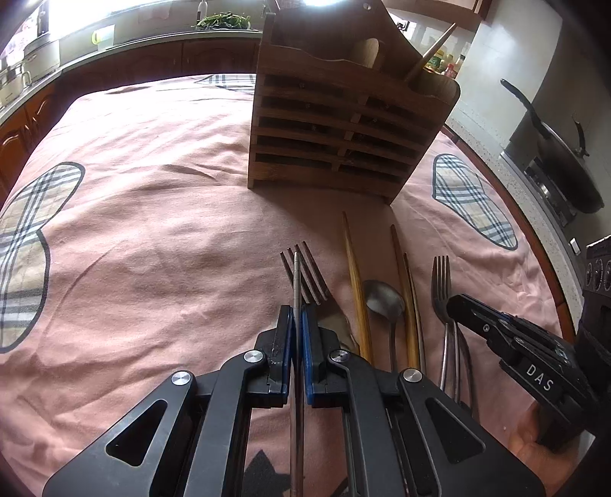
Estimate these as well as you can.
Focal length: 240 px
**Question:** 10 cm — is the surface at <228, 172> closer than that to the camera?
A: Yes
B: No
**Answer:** B

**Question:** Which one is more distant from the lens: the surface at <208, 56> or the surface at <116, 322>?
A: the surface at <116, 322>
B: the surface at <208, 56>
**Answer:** B

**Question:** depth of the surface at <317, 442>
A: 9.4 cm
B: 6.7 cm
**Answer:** A

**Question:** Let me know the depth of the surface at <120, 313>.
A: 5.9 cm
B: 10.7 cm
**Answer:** B

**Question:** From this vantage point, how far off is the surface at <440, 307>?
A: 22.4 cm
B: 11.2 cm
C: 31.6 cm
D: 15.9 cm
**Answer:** D

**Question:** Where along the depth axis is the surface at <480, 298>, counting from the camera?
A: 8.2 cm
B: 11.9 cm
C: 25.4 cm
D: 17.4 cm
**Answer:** D

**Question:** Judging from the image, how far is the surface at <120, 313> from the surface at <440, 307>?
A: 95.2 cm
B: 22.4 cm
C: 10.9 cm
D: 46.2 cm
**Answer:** B

